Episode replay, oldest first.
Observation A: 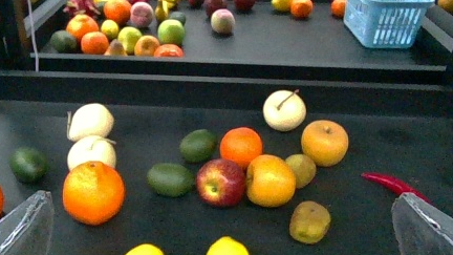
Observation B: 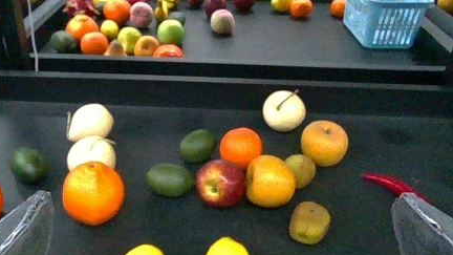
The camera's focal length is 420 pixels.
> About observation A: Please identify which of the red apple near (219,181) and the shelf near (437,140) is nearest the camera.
The red apple is in front.
